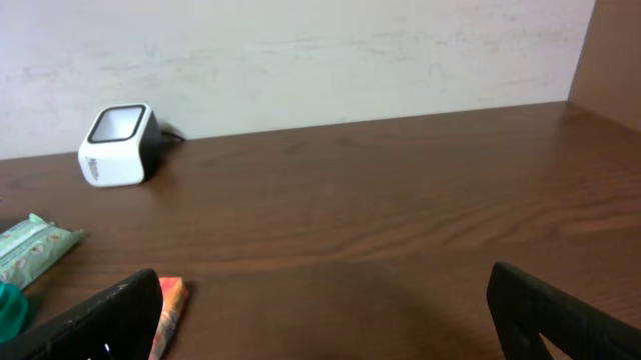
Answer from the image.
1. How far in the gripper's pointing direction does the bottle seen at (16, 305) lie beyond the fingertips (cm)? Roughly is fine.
14
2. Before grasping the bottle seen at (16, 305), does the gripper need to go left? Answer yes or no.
yes
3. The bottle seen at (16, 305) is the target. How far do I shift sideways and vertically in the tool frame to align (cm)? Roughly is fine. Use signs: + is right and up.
(-27, -15)
